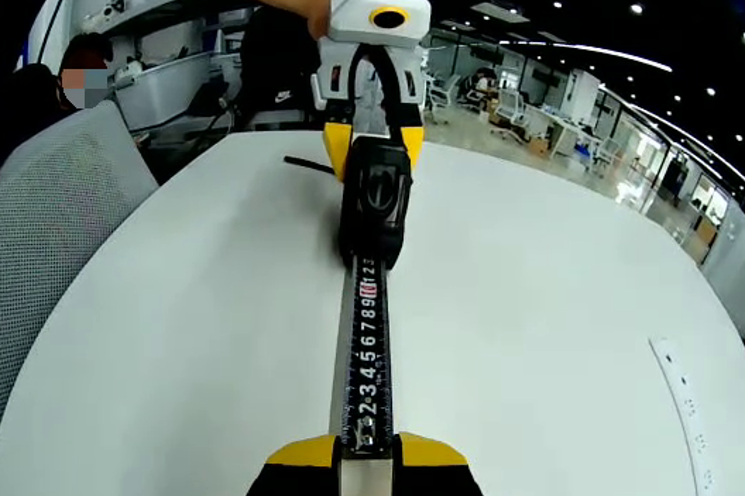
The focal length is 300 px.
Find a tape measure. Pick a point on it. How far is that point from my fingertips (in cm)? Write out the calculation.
Where the fingertips would meet: pixel (376, 425), depth: about 12.5 cm
Tape measure: pixel (367, 420), depth: about 12.1 cm
Ahead = object depth - fingertip depth = 12.1 - 12.5 = -0.4 cm
Right of the fingertips: about -0.4 cm
Down from the fingertips: about -0.5 cm
Total distance = sqrt(ahead^2 + right^2 + down^2) = sqrt((-0.4)^2 + (-0.4)^2 + (-0.5)^2) = 0.8 cm
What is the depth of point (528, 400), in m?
0.150
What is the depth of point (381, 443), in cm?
11.4
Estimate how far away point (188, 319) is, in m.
0.164
